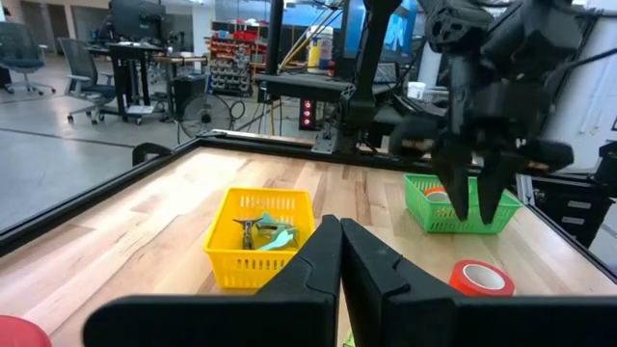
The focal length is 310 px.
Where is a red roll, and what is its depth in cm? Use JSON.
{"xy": [478, 280], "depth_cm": 36.7}
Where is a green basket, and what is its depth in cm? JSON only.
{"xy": [434, 213], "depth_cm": 48.2}
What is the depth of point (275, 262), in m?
0.33
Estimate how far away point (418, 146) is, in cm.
35.6
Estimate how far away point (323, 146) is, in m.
0.81
